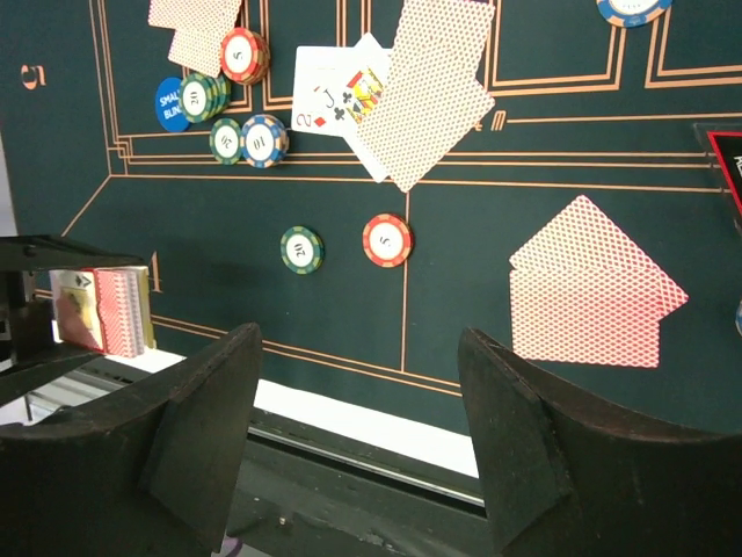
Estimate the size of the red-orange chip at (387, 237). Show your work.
Actual size: about 4.0 cm
Edge pixels: (387, 214), (387, 267)
Size in the image = 267 - 214 = 53 px
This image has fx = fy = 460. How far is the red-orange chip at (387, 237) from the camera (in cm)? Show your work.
Depth = focal length * actual size / size in the image = 460 * 4.0 / 53 = 34.7 cm
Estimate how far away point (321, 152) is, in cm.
36.1
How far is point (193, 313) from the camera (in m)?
0.470
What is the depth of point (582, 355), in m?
0.300
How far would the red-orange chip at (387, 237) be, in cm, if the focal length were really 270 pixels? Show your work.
Depth = focal length * actual size / size in the image = 270 * 4.0 / 53 = 20.4 cm
